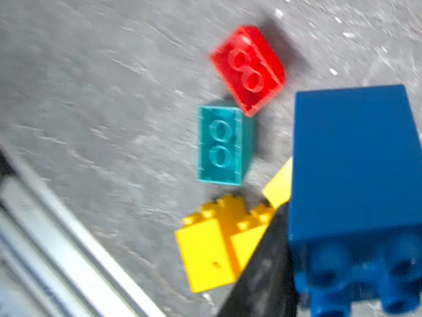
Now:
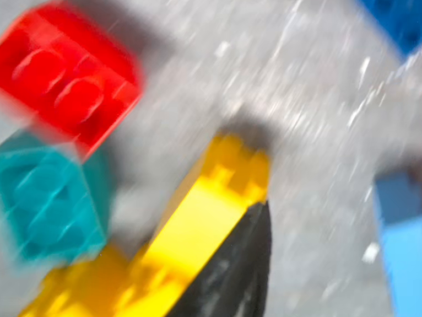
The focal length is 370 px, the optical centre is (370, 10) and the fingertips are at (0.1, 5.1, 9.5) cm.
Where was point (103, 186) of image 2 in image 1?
[249, 146]
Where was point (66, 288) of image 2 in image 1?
[212, 208]
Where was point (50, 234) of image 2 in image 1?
[215, 167]
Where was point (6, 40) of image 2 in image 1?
[227, 41]
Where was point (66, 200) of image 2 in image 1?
[228, 146]
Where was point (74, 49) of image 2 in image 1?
[256, 53]
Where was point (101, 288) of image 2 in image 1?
[230, 217]
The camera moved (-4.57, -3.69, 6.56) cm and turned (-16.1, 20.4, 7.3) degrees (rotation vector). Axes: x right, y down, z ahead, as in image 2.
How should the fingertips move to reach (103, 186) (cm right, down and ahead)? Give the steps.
Match in image 1: (249, 146)
Lens distortion: small
Without the rotation = (249, 146) rotated by (16.1, -20.4, -7.3) degrees = (108, 75)
Shift in y = 75 - 186 = -111 px
Pixels from centre = 75 - 10 = 65 px
Depth = (focal length * move down - pixels from centre * move ahead) / shift = (370 * (-3.69) - 65 * 6.56) / (-111) = (-1365.3 - 426.4) / (-111) = -1791.7 / (-111) = 16.1 cm
Right of the camera: about -11.5 cm
Down from the camera: about 7.2 cm
Offset = (right, down, depth) - fingertips = (-11.5, 7.2, 16.1) - (0.1, 5.1, 9.5) = (-11.6, 2.1, 6.6) cm
Between the fingers? no
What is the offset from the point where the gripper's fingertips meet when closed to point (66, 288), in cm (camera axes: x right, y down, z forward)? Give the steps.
Match in image 1: (212, 208)
Lens distortion: small
Without the rotation = (212, 208) rotated by (16.1, -20.4, -7.3) degrees = (80, 145)
Shift in y = 145 - 288 = -143 px
Pixels from centre = 145 - 10 = 135 px
Depth = (focal length * move down - pixels from centre * move ahead) / shift = (370 * (-3.69) - 135 * 6.56) / (-143) = (-1365.3 - 885.6) / (-143) = -2250.9 / (-143) = 15.7 cm
Right of the camera: about -12.9 cm
Down from the camera: about 11.0 cm
Offset = (right, down, depth) - fingertips = (-12.9, 11.0, 15.7) - (0.1, 5.1, 9.5) = (-13.0, 5.9, 6.2) cm
Between the fingers? no
